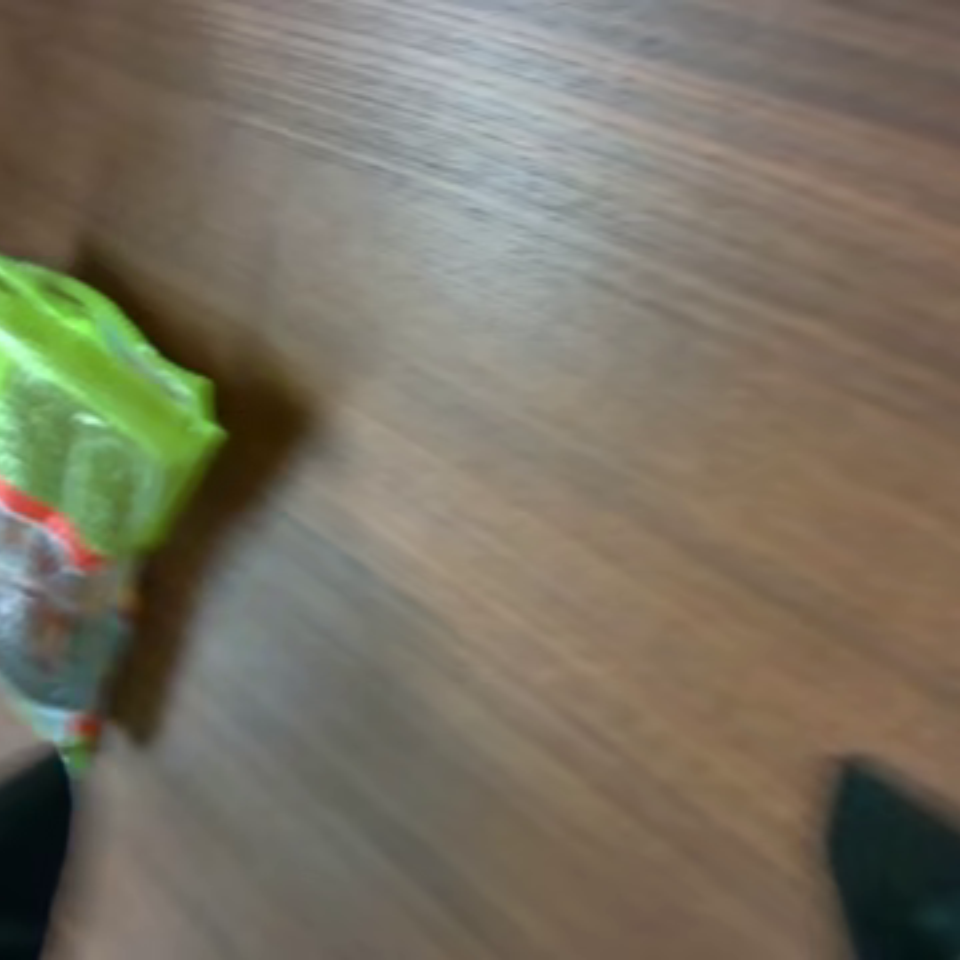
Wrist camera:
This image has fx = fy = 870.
**How far ahead, along the approach direction, is the pale green packet @ column 60, row 436 from the gripper fingers, in metres? Leave out the unit.**
0.166

**For the pale green packet @ column 60, row 436, what's the left/right correction for the gripper, in metres?**
0.117 left

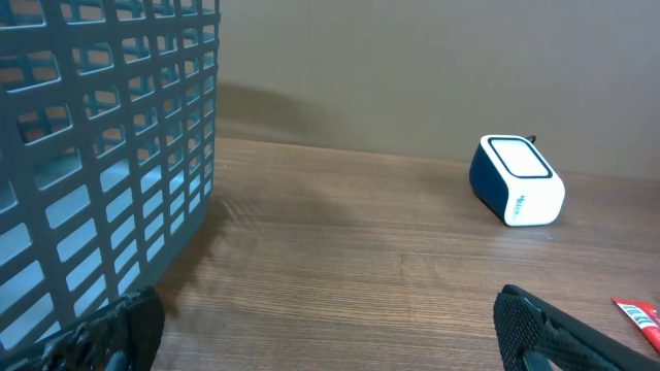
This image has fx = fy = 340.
**How far ahead, along the approach direction, is the long red stick packet @ column 640, row 310 from the gripper fingers, in metres? Leave out the unit.**
0.179

**For the long red stick packet @ column 640, row 310, what's the left/right correction for the gripper, in metres?**
0.317 right

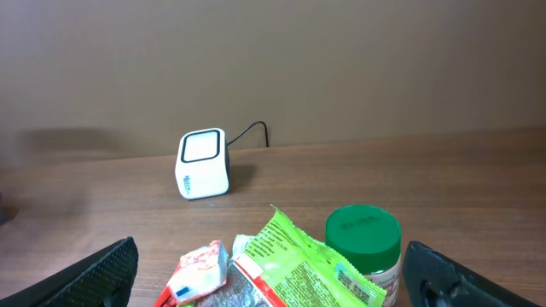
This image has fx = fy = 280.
**How far ahead, along the approach direction, is the pale green packet @ column 302, row 275 from the gripper fingers, in metres? Leave out the unit.**
0.094

**For the pale green packet @ column 302, row 275, what's the left/right correction for the gripper, in metres?**
0.026 right

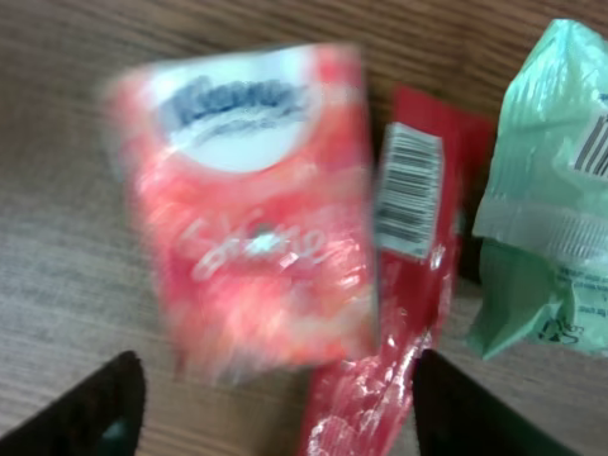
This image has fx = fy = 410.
**How far ahead, along the approach direction, is the red Kleenex tissue pack @ column 242, row 128 from the gripper fingers, in metres? Leave out the unit.**
0.020

**For the red Kleenex tissue pack @ column 242, row 128, what's the left/right correction for the gripper, in metres?**
0.008 left

